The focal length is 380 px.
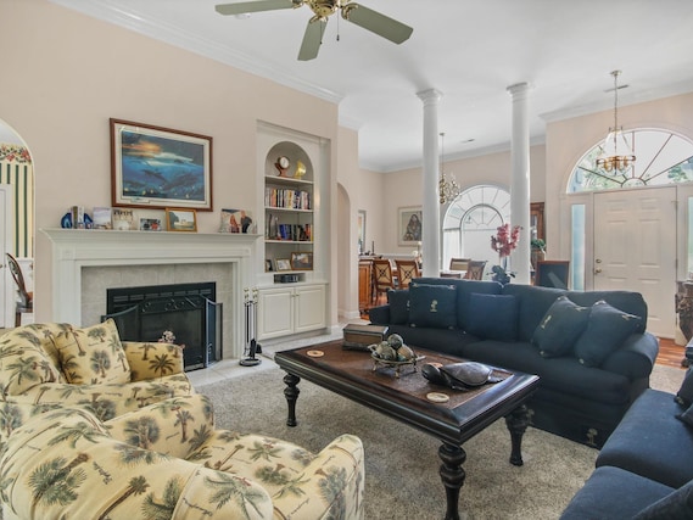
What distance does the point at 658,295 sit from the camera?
515 cm

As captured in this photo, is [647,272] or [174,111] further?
[647,272]

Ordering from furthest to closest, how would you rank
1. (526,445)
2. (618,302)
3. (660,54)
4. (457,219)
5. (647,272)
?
(457,219) → (647,272) → (660,54) → (618,302) → (526,445)

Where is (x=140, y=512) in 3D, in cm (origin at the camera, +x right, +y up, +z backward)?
(-32, -39, -57)

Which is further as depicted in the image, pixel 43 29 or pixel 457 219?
pixel 457 219

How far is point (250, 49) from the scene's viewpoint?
394 centimetres

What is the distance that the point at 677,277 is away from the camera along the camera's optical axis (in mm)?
5011

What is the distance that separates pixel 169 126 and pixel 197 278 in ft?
4.97

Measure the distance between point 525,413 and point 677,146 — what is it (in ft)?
16.4

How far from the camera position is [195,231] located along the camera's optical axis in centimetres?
368

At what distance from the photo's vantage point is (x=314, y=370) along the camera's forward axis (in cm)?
227

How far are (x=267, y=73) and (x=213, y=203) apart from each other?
1.68 m

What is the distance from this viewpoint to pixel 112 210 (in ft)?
10.8

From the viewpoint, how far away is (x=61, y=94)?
300 cm

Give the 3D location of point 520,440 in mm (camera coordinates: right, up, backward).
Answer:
(949, -987, -2125)

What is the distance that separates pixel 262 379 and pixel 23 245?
4.82 m

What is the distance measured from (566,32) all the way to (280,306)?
4.08m

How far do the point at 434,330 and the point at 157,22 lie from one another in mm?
3769

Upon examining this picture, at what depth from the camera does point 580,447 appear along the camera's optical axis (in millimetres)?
2333

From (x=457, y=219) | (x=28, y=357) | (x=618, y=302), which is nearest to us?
(x=28, y=357)

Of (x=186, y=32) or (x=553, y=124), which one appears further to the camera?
(x=553, y=124)

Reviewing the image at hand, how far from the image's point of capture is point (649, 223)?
5193 mm

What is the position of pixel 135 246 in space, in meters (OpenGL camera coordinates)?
(-1.88, 0.12, -3.30)
